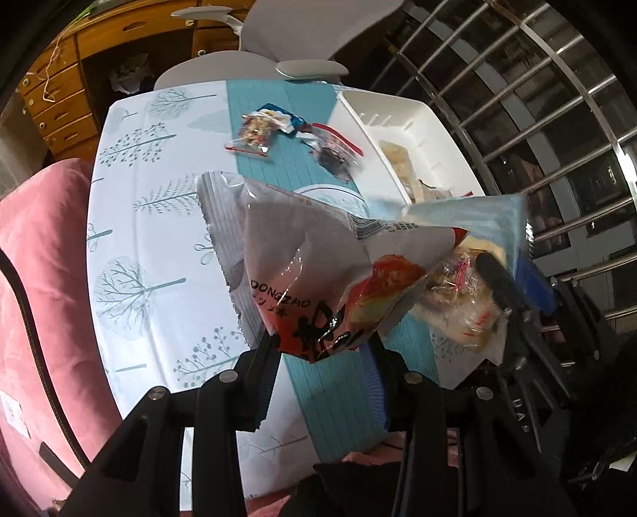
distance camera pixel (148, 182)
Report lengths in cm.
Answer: About 26.8cm from the camera.
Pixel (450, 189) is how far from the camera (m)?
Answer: Roughly 0.462m.
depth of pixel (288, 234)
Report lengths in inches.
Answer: Roughly 3.5in from the viewpoint.
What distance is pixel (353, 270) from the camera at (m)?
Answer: I'd estimate 0.089m.
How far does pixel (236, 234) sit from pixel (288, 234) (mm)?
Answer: Approximately 22mm.
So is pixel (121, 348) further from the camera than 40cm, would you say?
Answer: No.
